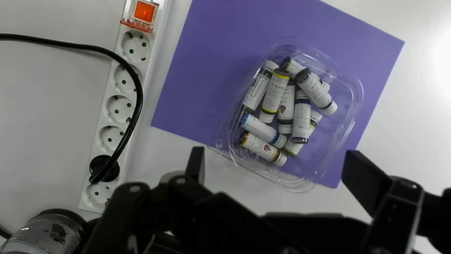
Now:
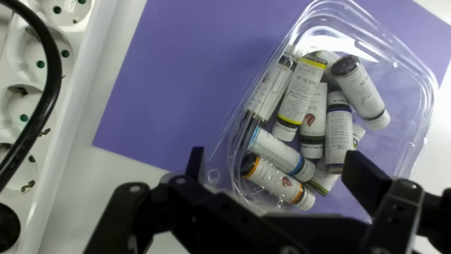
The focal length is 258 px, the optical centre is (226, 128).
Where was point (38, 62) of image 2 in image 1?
[123, 81]
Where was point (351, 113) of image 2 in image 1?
[310, 105]
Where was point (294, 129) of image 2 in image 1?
[272, 115]
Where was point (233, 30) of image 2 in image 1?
[233, 52]
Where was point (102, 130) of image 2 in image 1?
[155, 116]
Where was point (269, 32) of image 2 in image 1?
[257, 52]
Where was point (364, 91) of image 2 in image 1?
[314, 92]
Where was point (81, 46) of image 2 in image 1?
[146, 72]
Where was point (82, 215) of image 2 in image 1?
[146, 165]
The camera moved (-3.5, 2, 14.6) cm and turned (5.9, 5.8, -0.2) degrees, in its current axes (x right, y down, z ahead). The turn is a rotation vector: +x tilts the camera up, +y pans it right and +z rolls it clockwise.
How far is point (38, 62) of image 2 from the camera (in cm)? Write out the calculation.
Match in image 1: (123, 81)
Lens distortion: small
With the camera's turn undone = (123, 81) rotated by (-5.9, -5.8, 0.2) degrees = (93, 106)
Parallax in x = 93 − 38 = 55 px
Pixels from centre = 93 − 226 = -133 px
Depth = (focal length × move right − pixels from centre × move ahead) ÷ parallax = (258 × (-3.5) − (-133) × 14.6) ÷ 55 = (-903 − (-1941.8)) ÷ 55 = 1038.8 ÷ 55 = 18.9 cm
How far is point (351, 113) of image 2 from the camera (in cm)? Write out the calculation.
Match in image 1: (310, 105)
Lens distortion: small
With the camera's turn undone = (310, 105) rotated by (-5.9, -5.8, 0.2) degrees = (282, 132)
Parallax in x = 282 − 351 = -69 px
Pixels from centre = 282 − 226 = 56 px
Depth = (focal length × move right − pixels from centre × move ahead) ÷ parallax = (258 × (-3.5) − 56 × 14.6) ÷ (-69) = (-903 − 817.6) ÷ (-69) = -1720.6 ÷ (-69) = 24.9 cm
